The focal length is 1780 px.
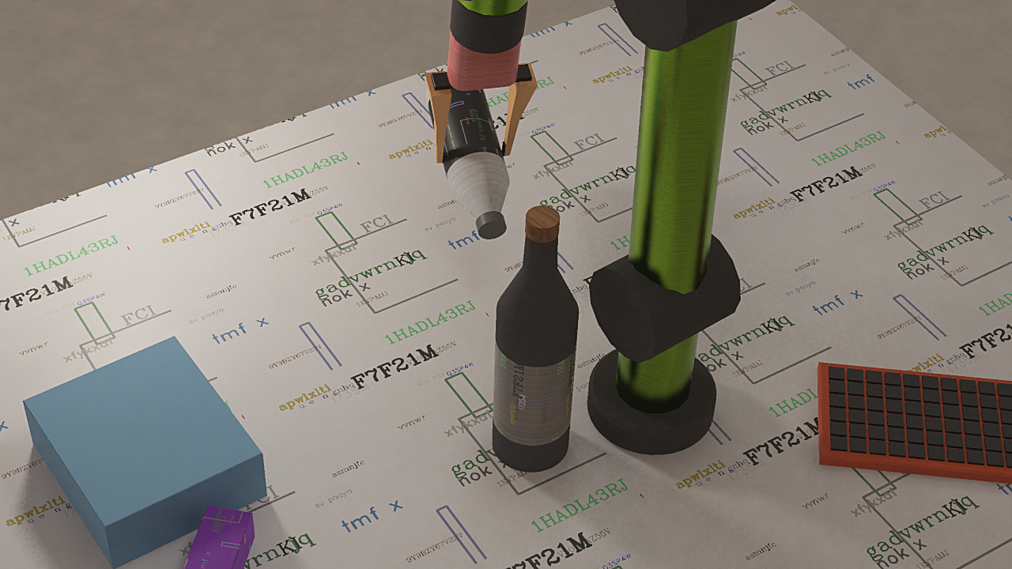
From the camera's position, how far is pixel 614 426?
1.743m

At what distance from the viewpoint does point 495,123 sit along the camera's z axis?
211.9 centimetres

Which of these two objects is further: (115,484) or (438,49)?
(438,49)

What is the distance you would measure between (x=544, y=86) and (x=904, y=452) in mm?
683

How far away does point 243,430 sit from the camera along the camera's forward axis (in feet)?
5.514

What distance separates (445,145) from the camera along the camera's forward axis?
1879mm

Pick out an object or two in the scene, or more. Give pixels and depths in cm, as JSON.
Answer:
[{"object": "bottle", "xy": [475, 160], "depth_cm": 184.7}]

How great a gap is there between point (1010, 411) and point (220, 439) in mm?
783

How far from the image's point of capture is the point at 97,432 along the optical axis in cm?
167.4

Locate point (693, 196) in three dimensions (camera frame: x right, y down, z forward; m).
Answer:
(0.164, -0.077, 1.557)

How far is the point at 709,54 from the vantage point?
1.453 meters

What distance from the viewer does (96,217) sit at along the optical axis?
1.982 metres

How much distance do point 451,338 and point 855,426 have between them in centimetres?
42.3

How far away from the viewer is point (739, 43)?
224.7cm

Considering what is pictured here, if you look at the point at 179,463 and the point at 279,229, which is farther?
the point at 279,229

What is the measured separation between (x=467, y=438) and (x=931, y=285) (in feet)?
1.813

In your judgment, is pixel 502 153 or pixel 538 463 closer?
pixel 538 463

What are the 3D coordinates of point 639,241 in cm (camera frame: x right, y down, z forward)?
(12.0, -3.9, 161.1)
